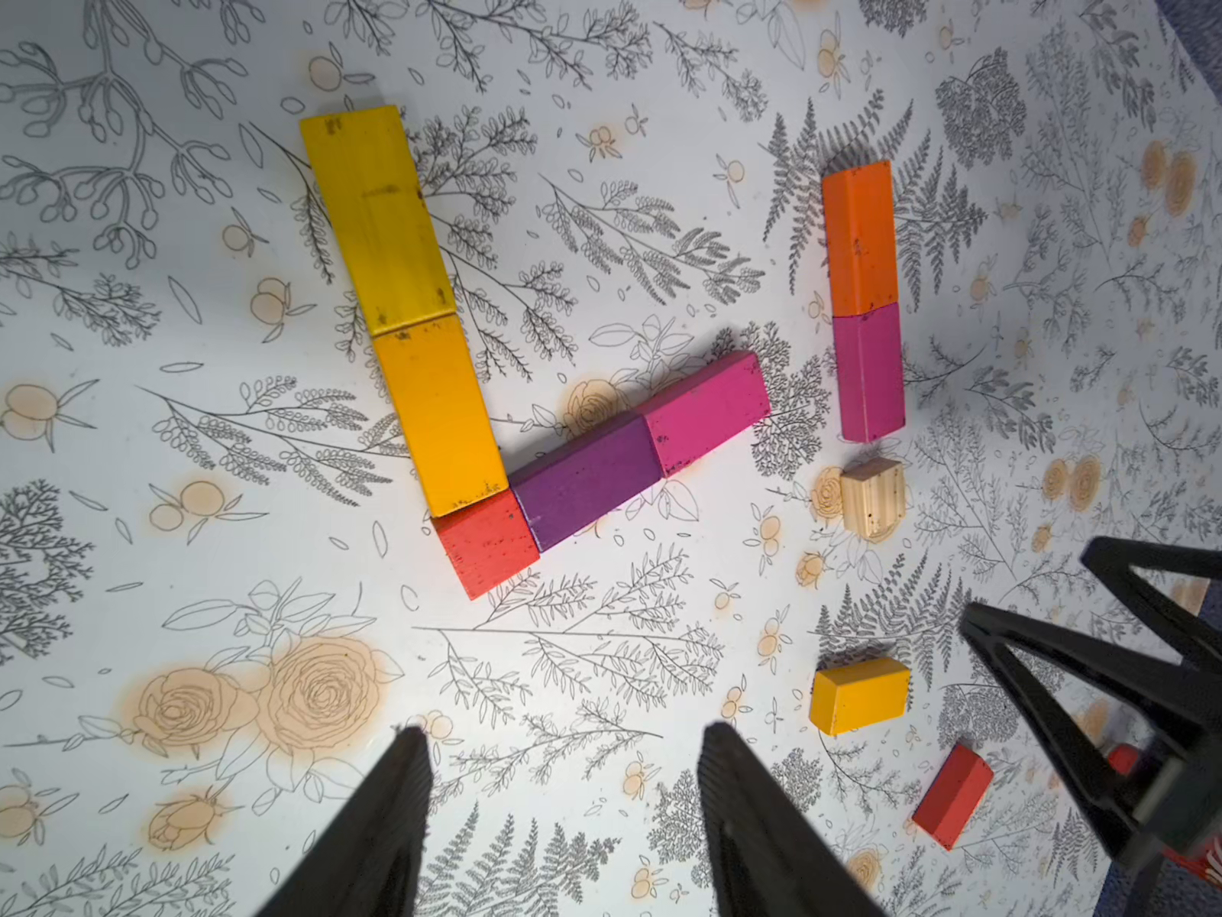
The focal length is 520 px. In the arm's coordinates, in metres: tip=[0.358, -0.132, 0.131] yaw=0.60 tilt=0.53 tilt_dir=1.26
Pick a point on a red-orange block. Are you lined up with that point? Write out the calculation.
Red-orange block: at (487, 539)
Spot straight below the gripper: (434, 555)
Error right in the image ≈ 0.016 m
Error up in the image ≈ 0.008 m
Image right, in the arm's axes = (cos(yaw), sin(yaw)) = (cos(0.60), sin(0.60)) = (0.825, 0.565)
Image up, in the arm's axes = (-sin(yaw), cos(yaw)) = (-0.565, 0.825)
Move = error right * image right + error up * image up = 0.016 * (0.825, 0.565) + 0.008 * (-0.565, 0.825) = (0.009, 0.016) m
Goal = tip + move = (0.358, -0.132) + (0.009, 0.016) = (0.367, -0.116) m
Length of the move = sqrt(0.009^2 + 0.016^2) = 0.018 m
Lined up (within 0.02 m)? 0.018 < 0.02, so yes
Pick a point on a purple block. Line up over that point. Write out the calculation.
Purple block: at (605, 466)
Spot straight below the gripper: (434, 555)
Error right in the image ≈ 0.064 m
Error up in the image ≈ 0.030 m
Image right, in the arm's axes = (cos(yaw), sin(yaw)) = (cos(0.60), sin(0.60)) = (0.825, 0.565)
Image up, in the arm's axes = (-sin(yaw), cos(yaw)) = (-0.565, 0.825)
Move = error right * image right + error up * image up = 0.064 * (0.825, 0.565) + 0.030 * (-0.565, 0.825) = (0.036, 0.061) m
Goal = tip + move = (0.358, -0.132) + (0.036, 0.061) = (0.394, -0.071) m
Length of the move = sqrt(0.036^2 + 0.061^2) = 0.071 m
Lined up to begin with (within 0.02 m)? 0.071 >= 0.02, so no
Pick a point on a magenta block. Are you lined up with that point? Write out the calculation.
Magenta block: at (869, 335)
Spot straight below the gripper: (434, 555)
Error right in the image ≈ 0.205 m
Error up in the image ≈ 0.079 m
Image right, in the arm's axes = (cos(yaw), sin(yaw)) = (cos(0.60), sin(0.60)) = (0.825, 0.565)
Image up, in the arm's axes = (-sin(yaw), cos(yaw)) = (-0.565, 0.825)
Move = error right * image right + error up * image up = 0.205 * (0.825, 0.565) + 0.079 * (-0.565, 0.825) = (0.124, 0.181) m
Goal = tip + move = (0.358, -0.132) + (0.124, 0.181) = (0.482, 0.049) m
Length of the move = sqrt(0.124^2 + 0.181^2) = 0.219 m
Lined up (within 0.02 m)? 0.219 >= 0.02, so no
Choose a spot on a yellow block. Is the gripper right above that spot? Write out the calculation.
Yellow block: at (360, 157)
Spot straight below the gripper: (434, 555)
Error right in the image ≈ -0.020 m
Error up in the image ≈ 0.124 m
Image right, in the arm's axes = (cos(yaw), sin(yaw)) = (cos(0.60), sin(0.60)) = (0.825, 0.565)
Image up, in the arm's axes = (-sin(yaw), cos(yaw)) = (-0.565, 0.825)
Move = error right * image right + error up * image up = -0.020 * (0.825, 0.565) + 0.124 * (-0.565, 0.825) = (-0.087, 0.091) m
Goal = tip + move = (0.358, -0.132) + (-0.087, 0.091) = (0.271, -0.041) m
Length of the move = sqrt((-0.087)^2 + 0.091^2) = 0.126 m
Lined up (within 0.02 m)? 0.126 >= 0.02, so no
